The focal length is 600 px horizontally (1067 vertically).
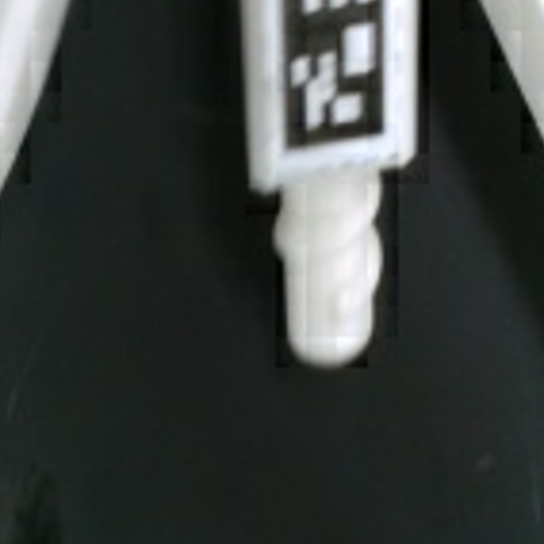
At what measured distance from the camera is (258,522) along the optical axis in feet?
0.529

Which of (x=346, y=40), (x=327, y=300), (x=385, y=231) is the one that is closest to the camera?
(x=346, y=40)

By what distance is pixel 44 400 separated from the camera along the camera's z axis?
6.11 inches

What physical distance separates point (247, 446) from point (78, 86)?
6.6 centimetres

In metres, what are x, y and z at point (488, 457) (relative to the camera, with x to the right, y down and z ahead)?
(0.057, 0.028, 0.161)

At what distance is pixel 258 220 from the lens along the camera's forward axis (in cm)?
15.2

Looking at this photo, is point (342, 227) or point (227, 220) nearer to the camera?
point (342, 227)

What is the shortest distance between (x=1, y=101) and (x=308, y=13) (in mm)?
67

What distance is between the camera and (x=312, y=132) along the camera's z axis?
11.6 centimetres

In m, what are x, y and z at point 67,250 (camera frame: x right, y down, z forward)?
(-0.051, -0.003, 0.151)

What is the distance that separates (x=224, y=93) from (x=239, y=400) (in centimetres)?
4.4

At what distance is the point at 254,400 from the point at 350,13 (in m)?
0.068

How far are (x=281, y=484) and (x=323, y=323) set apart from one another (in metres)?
0.037

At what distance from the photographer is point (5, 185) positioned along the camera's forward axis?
0.148 m

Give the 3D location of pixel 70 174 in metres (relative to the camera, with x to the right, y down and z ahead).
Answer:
(-0.049, -0.014, 0.149)

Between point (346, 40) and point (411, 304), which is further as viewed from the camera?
point (411, 304)

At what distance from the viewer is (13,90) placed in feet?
0.423

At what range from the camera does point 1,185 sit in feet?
0.486

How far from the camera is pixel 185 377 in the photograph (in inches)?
6.14

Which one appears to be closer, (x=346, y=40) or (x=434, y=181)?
(x=346, y=40)

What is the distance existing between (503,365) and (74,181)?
112 mm

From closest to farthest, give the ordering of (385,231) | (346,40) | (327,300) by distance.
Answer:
(346,40) < (327,300) < (385,231)

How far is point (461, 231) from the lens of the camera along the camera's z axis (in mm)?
154
